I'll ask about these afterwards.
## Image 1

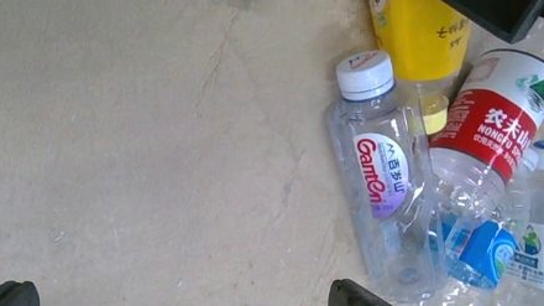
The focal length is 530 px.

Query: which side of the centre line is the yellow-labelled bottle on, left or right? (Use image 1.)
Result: Right
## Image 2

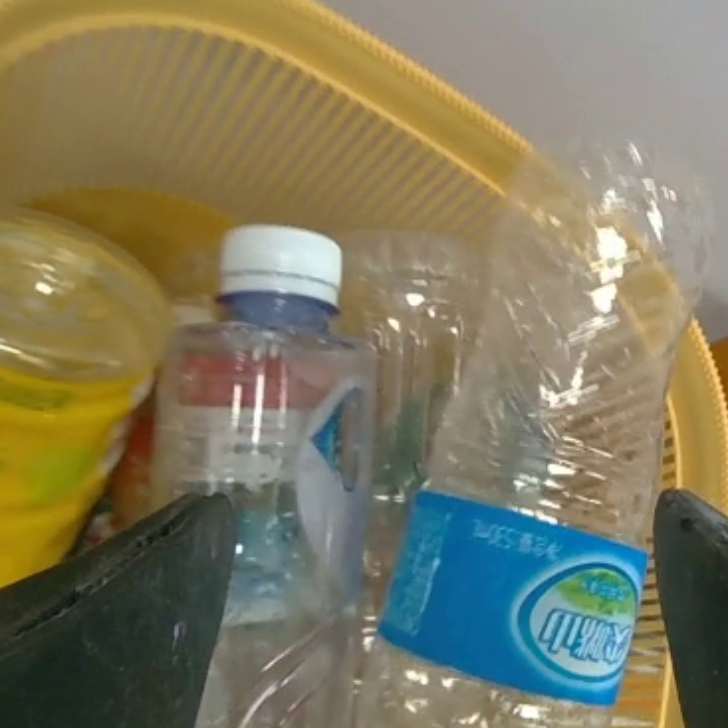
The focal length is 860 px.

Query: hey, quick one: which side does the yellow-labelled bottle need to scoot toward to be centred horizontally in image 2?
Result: Right
